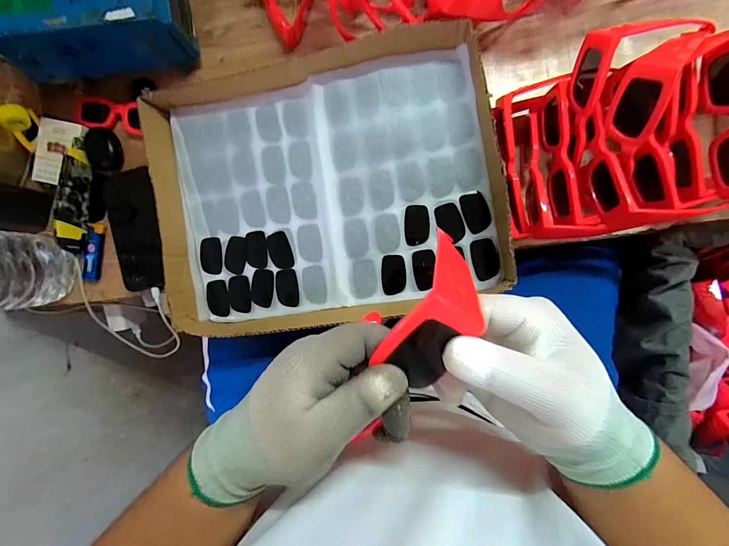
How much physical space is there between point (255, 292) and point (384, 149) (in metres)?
0.25

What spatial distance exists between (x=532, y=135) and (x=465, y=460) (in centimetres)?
33.8

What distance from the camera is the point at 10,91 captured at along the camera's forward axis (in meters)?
0.50

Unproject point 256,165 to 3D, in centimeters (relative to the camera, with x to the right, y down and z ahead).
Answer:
(-14.3, -14.3, 46.3)

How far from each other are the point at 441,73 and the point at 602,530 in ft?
1.50

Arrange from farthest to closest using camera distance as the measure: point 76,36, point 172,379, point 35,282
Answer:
point 172,379 → point 35,282 → point 76,36

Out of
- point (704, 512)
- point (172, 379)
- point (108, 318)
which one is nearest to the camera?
point (704, 512)

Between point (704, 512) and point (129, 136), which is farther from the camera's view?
point (129, 136)

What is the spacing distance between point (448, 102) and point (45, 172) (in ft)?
1.87

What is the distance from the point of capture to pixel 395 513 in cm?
22.3

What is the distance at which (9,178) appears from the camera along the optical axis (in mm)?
509

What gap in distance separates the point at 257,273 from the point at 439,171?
10.59 inches

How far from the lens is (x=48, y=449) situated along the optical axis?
0.59 metres

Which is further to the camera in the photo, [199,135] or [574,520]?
[199,135]

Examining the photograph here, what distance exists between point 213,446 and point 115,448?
697mm

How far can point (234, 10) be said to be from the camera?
48.2 centimetres

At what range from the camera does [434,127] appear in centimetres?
42.6

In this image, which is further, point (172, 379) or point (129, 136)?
point (172, 379)

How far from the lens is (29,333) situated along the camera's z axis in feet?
1.90

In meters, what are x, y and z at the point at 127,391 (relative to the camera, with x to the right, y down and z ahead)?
(-0.516, 0.257, 0.760)

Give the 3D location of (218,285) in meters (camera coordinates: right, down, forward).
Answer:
(-0.198, 0.016, 0.474)

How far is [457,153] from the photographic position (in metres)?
0.43

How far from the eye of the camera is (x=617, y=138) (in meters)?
0.34
